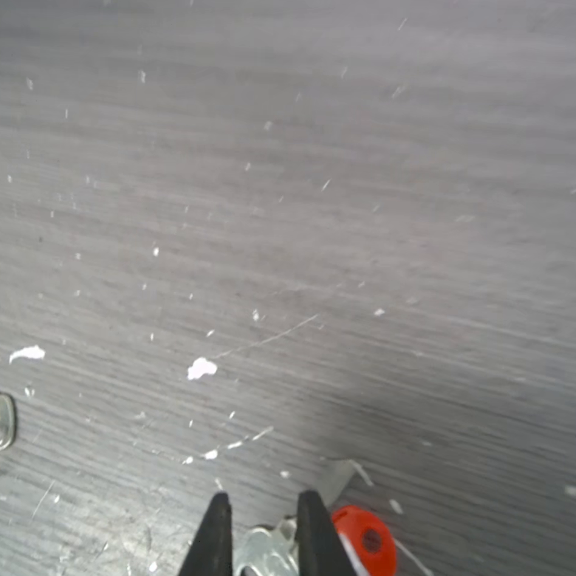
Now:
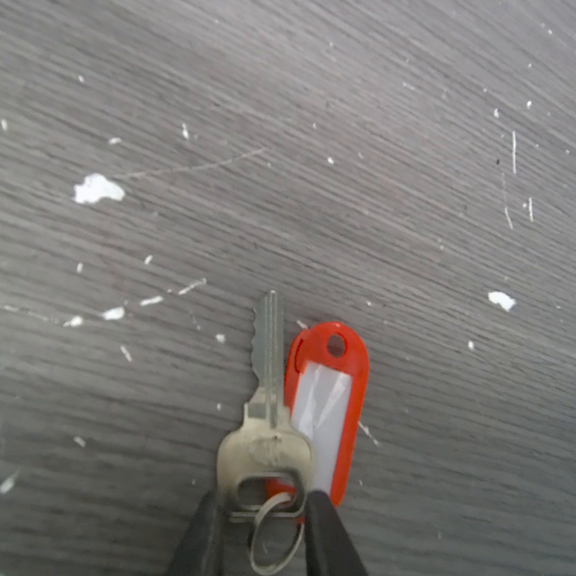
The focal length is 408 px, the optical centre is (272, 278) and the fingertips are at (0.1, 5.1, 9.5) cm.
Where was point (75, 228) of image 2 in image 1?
[188, 396]
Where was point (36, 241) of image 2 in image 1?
[167, 407]
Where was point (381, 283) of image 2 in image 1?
[440, 422]
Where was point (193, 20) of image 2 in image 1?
[260, 231]
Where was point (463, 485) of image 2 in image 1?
out of view
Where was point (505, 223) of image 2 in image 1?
out of view
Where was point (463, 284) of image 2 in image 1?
[553, 418]
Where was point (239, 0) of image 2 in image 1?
[294, 201]
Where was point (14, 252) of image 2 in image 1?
[156, 415]
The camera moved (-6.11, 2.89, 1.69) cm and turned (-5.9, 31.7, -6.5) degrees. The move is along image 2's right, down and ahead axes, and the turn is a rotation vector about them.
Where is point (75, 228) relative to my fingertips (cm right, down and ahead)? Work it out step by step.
Same point in image 1: (188, 396)
Lens distortion: small
Without the rotation = (188, 396) rotated by (5.9, -31.7, 6.5) degrees = (-122, 354)
Disparity in x = -122 - 75 = -197 px
Pixels from centre = -122 - 272 = -394 px
Depth = (focal length * move right - pixels from centre * move ahead) / disparity = (408 * (-6.11) - (-394) * 1.69) / (-197) = (-2492.88 - (-665.86)) / (-197) = -1827.02 / (-197) = 9.3 cm
Right of the camera = (x - centre x) * depth / focal length = (75 - 272) * 9.3 / 408 = -4.5 cm
Down from the camera = (y - centre y) * depth / focal length = (228 - 278) * 9.3 / 408 = -1.1 cm
From the fingertips = (right, down, depth) - fingertips = (-4.5, -1.1, 9.3) - (0.1, 5.1, 9.5) = (-4.6, -6.2, -0.2) cm
Between the fingers? no
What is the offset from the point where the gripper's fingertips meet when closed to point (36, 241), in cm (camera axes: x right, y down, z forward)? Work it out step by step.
Same point in image 1: (167, 407)
Lens distortion: small
Without the rotation = (167, 407) rotated by (5.9, -31.7, 6.5) degrees = (-162, 370)
Disparity in x = -162 - 36 = -198 px
Pixels from centre = -162 - 272 = -434 px
Depth = (focal length * move right - pixels from centre * move ahead) / disparity = (408 * (-6.11) - (-434) * 1.69) / (-198) = (-2492.88 - (-733.46)) / (-198) = -1759.42 / (-198) = 8.9 cm
Right of the camera = (x - centre x) * depth / focal length = (36 - 272) * 8.9 / 408 = -5.1 cm
Down from the camera = (y - centre y) * depth / focal length = (241 - 278) * 8.9 / 408 = -0.8 cm
From the fingertips = (right, down, depth) - fingertips = (-5.1, -0.8, 8.9) - (0.1, 5.1, 9.5) = (-5.2, -5.9, -0.6) cm
Between the fingers? no
